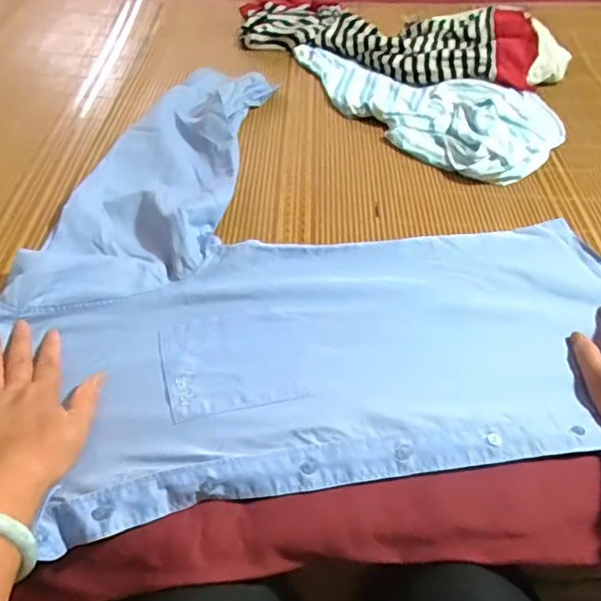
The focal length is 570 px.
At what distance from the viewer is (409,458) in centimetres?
47.2

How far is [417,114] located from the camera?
33.54 inches

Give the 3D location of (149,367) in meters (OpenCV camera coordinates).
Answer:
(-0.140, 0.063, 0.532)

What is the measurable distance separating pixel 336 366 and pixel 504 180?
403 mm

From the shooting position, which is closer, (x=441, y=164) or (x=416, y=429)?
(x=416, y=429)

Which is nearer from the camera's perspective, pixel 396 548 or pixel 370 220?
pixel 396 548

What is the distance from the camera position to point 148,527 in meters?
0.445

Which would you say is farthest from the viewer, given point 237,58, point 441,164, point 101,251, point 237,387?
point 237,58

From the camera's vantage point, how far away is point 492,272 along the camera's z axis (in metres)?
0.632

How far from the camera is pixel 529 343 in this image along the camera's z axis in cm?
58.4

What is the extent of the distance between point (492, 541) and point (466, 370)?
6.07 inches

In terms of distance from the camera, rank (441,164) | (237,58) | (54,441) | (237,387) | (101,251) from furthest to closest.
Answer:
(237,58), (441,164), (101,251), (237,387), (54,441)

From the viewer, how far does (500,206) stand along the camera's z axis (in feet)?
2.457

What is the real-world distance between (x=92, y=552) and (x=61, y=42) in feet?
2.886

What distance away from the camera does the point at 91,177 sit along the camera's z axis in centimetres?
70.6

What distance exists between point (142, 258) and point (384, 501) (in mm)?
343

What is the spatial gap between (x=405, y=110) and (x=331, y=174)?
0.199m

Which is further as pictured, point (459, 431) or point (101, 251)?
point (101, 251)

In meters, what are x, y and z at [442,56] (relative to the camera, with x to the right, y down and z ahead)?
(0.234, -0.401, 0.943)

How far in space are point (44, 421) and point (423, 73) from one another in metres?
0.781

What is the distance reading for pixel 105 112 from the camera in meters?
0.855

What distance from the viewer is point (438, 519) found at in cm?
46.0

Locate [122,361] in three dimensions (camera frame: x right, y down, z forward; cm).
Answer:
(-16.7, 5.7, 53.5)
